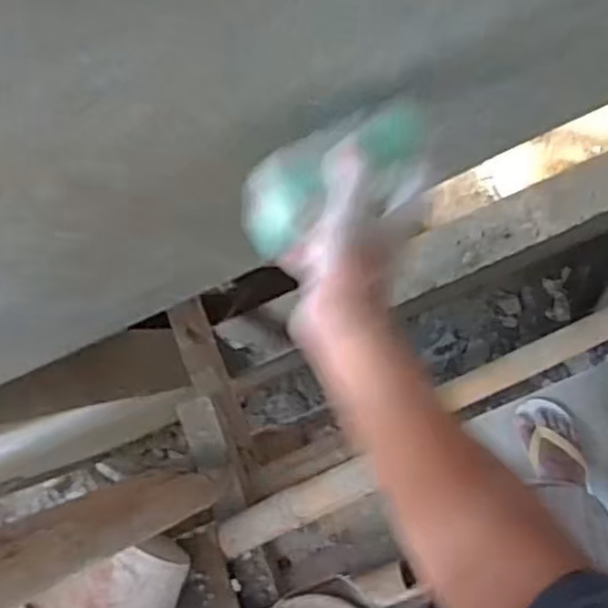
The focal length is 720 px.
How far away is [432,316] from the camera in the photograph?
114.74 inches

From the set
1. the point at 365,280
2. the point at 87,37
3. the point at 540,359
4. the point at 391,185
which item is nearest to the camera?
the point at 87,37

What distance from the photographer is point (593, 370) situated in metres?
1.195

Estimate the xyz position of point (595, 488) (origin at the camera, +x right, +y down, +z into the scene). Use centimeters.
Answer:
(52.3, 33.3, 118.8)

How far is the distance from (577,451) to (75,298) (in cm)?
80.5

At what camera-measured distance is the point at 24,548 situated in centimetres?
83.5

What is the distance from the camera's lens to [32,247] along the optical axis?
60.7 centimetres

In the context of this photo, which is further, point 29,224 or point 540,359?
point 540,359

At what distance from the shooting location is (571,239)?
8.808 feet

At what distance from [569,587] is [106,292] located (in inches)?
21.89

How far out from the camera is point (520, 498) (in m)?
0.403

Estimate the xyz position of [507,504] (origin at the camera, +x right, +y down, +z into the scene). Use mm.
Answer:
(120, 119, 399)

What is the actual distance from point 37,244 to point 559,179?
1773 mm

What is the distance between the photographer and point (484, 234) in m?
2.043

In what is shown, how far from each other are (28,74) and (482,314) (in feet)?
8.627

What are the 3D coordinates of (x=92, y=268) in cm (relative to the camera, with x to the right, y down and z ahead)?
(-17.2, -2.4, 70.4)

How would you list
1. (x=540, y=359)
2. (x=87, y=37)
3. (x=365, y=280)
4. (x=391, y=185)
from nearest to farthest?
(x=87, y=37) < (x=365, y=280) < (x=391, y=185) < (x=540, y=359)

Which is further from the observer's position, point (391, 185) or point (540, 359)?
point (540, 359)

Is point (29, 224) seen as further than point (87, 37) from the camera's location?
Yes

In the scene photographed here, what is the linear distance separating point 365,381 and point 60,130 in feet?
0.702

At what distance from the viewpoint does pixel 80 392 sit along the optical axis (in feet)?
5.288

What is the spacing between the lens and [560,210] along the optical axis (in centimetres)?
203.5

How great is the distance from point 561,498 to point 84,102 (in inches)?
25.04
